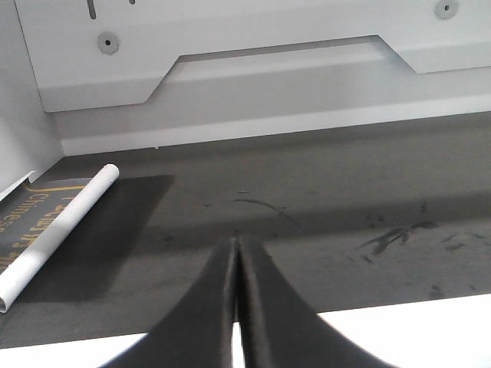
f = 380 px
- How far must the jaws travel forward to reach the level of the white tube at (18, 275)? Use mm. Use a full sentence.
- Projected onto the approach axis, the distance from the fingertips to the white tube at (18, 275) comes to 287 mm.
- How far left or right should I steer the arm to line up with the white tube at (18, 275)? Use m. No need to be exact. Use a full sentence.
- Measured sideways from the fingers, the position of the white tube at (18, 275) is 0.26 m to the left.
